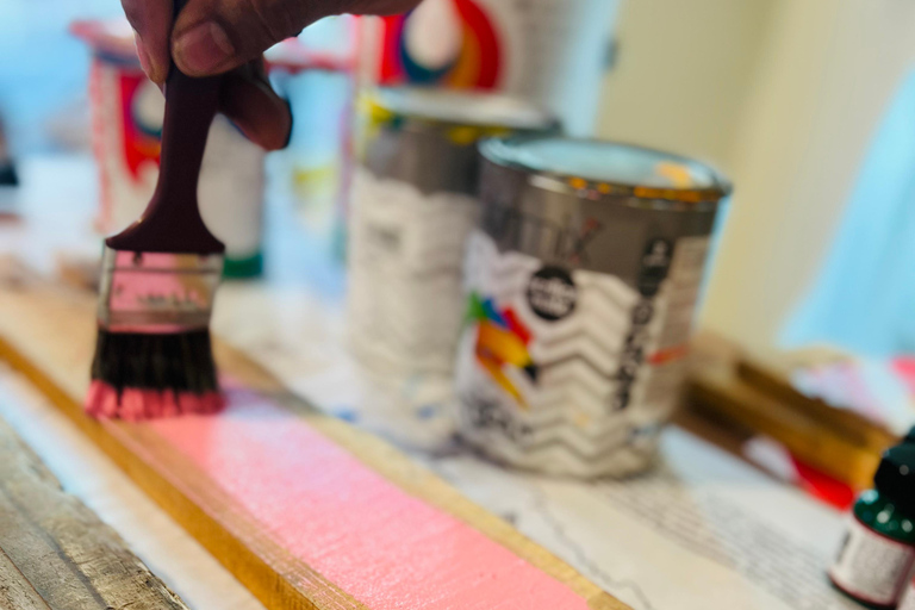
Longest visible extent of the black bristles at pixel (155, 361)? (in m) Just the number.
0.047
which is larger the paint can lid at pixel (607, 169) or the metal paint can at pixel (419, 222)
metal paint can
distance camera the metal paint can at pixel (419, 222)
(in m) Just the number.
0.501
